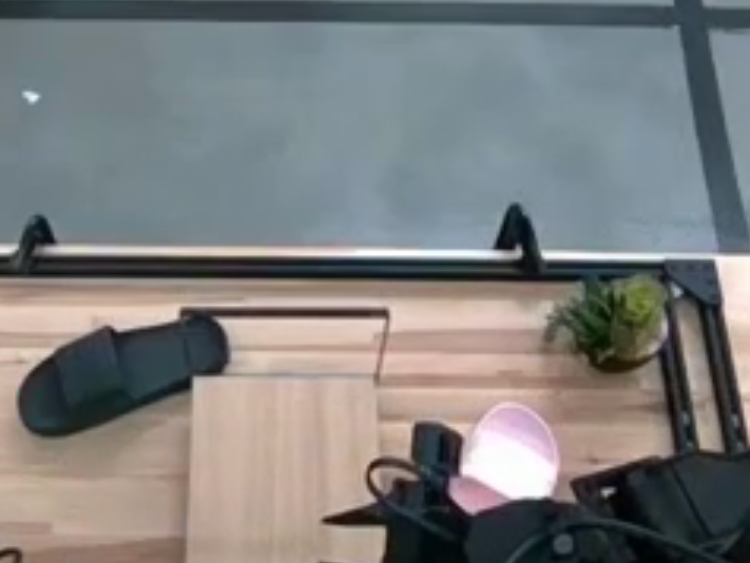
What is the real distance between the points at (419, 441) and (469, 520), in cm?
6.7
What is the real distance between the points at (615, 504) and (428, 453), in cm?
12.8
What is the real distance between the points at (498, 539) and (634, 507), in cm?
10.4
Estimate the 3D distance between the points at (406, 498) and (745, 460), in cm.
22.0
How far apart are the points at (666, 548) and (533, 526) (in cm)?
9.7
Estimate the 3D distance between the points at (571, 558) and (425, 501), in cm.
15.2
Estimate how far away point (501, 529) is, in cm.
59.6
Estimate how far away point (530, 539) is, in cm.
58.7
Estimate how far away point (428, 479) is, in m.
0.728
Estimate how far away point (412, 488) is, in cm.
71.4
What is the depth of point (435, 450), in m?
0.705
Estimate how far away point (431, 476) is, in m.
0.726
